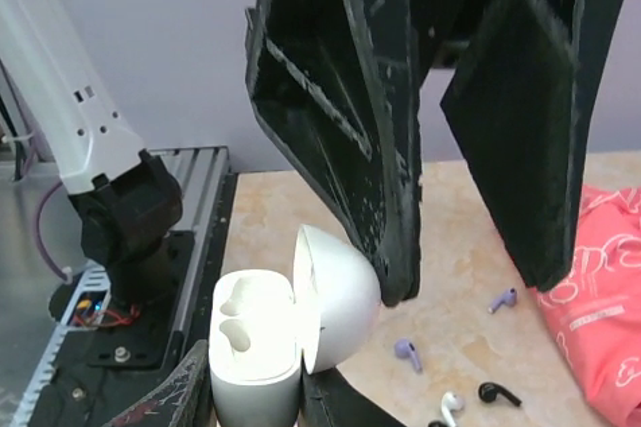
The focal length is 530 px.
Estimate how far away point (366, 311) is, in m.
0.115
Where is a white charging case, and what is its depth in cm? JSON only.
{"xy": [272, 327], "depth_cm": 12.2}
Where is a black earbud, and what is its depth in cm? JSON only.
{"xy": [488, 391], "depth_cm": 41.6}
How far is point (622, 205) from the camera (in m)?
0.442
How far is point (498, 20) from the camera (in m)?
0.147
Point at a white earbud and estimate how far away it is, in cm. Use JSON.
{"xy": [453, 402], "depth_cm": 41.2}
